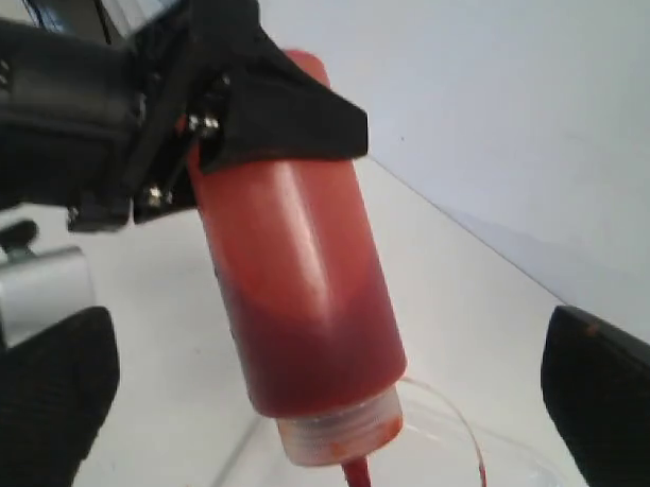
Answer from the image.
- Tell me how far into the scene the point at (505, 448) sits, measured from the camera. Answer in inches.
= 14.0
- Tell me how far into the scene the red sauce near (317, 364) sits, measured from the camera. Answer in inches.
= 6.1
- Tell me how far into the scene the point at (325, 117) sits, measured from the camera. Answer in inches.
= 6.6
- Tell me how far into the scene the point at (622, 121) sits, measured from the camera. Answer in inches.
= 13.0
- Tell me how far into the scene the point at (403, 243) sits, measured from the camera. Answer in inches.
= 20.2
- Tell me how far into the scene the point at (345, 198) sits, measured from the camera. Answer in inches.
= 6.6
